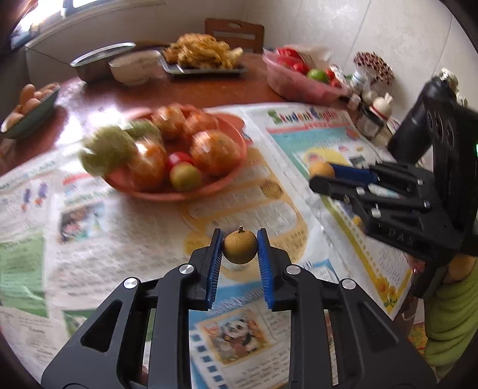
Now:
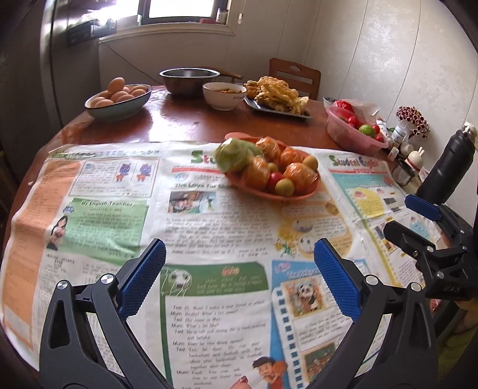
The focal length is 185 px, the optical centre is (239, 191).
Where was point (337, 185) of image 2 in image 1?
[280, 150]
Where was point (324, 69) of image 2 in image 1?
[268, 23]
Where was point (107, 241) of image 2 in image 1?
[23, 289]
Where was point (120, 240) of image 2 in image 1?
[31, 286]
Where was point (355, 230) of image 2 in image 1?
[310, 215]
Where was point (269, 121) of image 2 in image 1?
[190, 83]
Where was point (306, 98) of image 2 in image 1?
[240, 50]
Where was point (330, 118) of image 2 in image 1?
[270, 67]
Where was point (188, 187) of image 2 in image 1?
[76, 203]
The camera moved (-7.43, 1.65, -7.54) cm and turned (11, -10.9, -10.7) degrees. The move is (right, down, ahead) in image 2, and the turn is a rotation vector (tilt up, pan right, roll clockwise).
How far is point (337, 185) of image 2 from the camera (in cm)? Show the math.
Same point in image 1: (280, 150)
Lens distortion: too large to triangulate
Estimated depth ≈ 30.0 cm
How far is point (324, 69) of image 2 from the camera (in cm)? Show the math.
Same point in image 1: (268, 23)
Lens distortion: too large to triangulate
Estimated depth ≈ 101.5 cm
